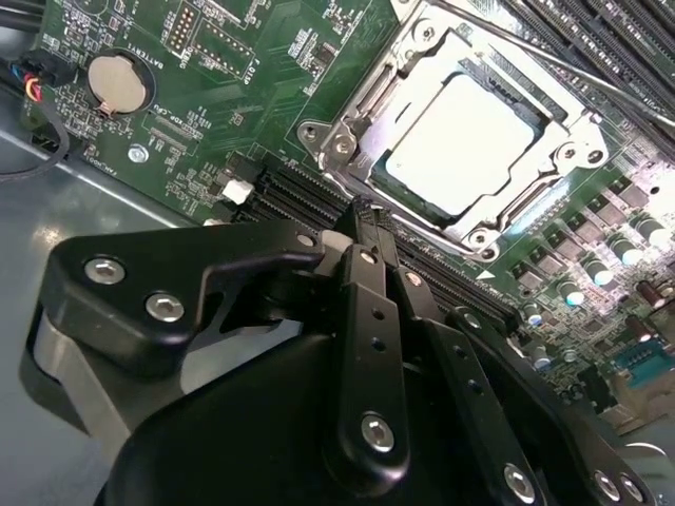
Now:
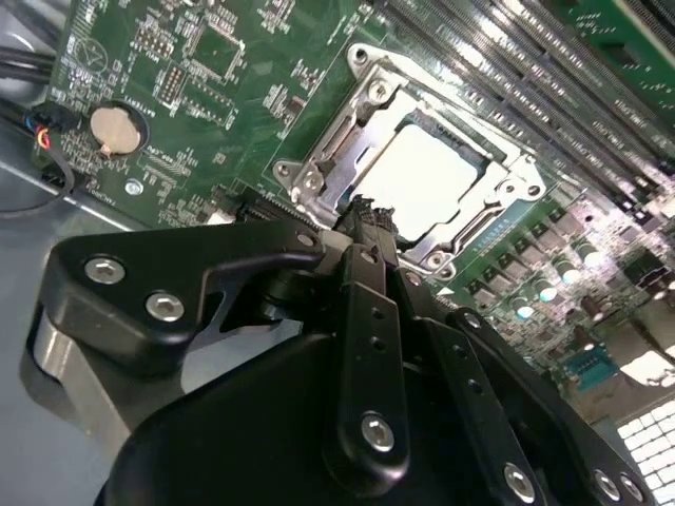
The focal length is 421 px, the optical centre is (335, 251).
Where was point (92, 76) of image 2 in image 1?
[90, 19]
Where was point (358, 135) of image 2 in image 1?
[398, 88]
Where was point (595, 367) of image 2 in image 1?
[649, 361]
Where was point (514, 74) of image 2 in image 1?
[586, 11]
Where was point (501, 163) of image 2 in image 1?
[561, 124]
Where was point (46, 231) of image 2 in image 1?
[38, 202]
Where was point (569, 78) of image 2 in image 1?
[651, 16]
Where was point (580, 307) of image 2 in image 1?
[636, 293]
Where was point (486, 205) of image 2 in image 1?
[540, 173]
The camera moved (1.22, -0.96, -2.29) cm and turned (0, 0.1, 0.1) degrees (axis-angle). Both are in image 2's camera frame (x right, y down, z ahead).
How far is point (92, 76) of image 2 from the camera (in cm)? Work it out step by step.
In image 1: (90, 19)
Lens distortion: small
Corrected for the turn = (90, 19) rotated by (0, -0.1, -0.1) degrees = (89, 19)
Disparity in y = 19 - 76 = -57 px
Pixels from centre = 19 - 251 = -232 px
Depth = (focal length · move down - pixels from centre · move ahead) / disparity = (421 · (-0.96) - (-232) · (-2.29)) / (-57) = (-404.16 - 531.28) / (-57) = -935.44 / (-57) = 16.4 cm
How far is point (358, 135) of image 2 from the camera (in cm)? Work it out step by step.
In image 1: (398, 88)
Lens distortion: small
Corrected for the turn = (398, 88) rotated by (0, -0.1, -0.1) degrees = (397, 88)
Disparity in y = 88 - 135 = -47 px
Pixels from centre = 88 - 251 = -163 px
Depth = (focal length · move down - pixels from centre · move ahead) / disparity = (421 · (-0.96) - (-163) · (-2.29)) / (-47) = (-404.16 - 373.27) / (-47) = -777.43 / (-47) = 16.5 cm
